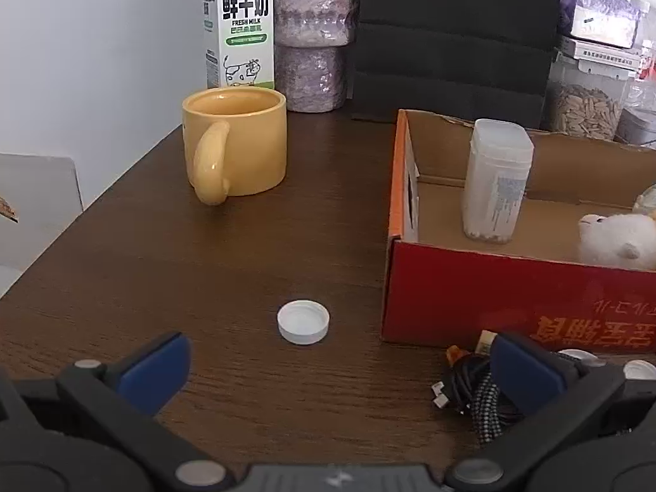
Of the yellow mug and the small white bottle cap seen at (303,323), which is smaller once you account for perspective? The small white bottle cap
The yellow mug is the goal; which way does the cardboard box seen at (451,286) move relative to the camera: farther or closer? Farther
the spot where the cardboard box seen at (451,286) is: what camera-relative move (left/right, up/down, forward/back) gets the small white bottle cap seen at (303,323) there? Right by 7.9 centimetres / up by 2.6 centimetres / back by 3.1 centimetres
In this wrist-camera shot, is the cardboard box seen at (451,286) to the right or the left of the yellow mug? Right
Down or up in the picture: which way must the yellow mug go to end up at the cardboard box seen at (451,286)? Down
